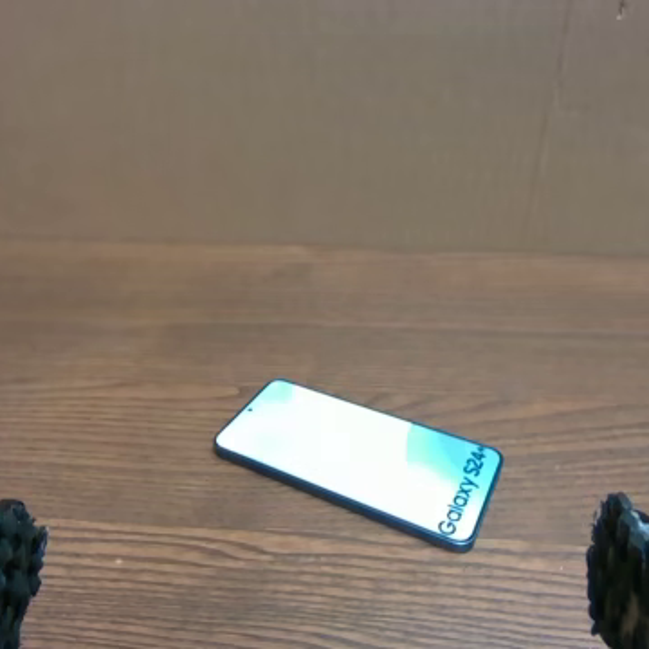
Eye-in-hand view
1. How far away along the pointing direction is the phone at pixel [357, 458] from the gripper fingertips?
Still 19.9cm.
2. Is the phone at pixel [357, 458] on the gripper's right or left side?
The answer is right.
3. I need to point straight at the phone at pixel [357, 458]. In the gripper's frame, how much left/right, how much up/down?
Go 2.0cm to the right and 14.6cm down.
